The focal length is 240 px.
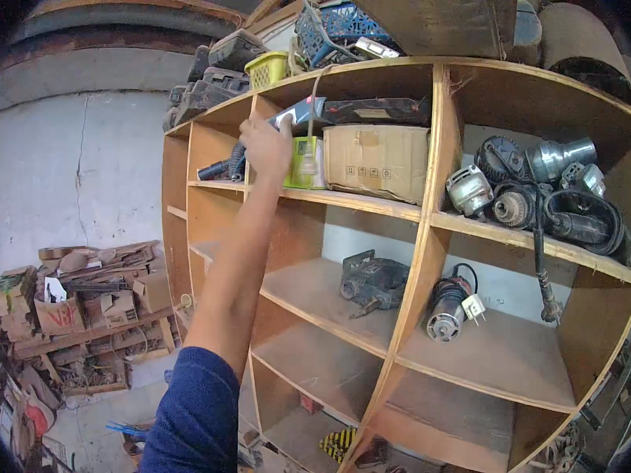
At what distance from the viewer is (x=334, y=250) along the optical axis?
2.473 feet

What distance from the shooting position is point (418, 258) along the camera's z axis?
0.311 metres

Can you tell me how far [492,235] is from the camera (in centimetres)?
23.6

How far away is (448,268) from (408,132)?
36.5cm

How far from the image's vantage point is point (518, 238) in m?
0.217

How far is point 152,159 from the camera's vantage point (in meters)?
1.949

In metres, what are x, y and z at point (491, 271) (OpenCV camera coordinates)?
(0.448, 0.085, 0.493)

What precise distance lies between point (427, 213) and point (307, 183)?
0.288 meters

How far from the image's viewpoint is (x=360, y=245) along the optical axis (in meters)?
0.708

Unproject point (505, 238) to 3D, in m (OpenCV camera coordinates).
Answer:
(0.231, 0.000, 0.229)

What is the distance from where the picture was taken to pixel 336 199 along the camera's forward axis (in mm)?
377

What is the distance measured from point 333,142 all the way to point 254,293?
322 millimetres

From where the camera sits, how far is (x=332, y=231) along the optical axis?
0.762 metres

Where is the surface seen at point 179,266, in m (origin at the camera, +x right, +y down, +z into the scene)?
(-0.711, 0.151, 1.111)

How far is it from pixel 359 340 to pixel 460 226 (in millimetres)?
261

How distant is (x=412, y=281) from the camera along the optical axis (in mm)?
320

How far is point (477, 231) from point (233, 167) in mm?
657

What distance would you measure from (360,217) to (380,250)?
0.112m
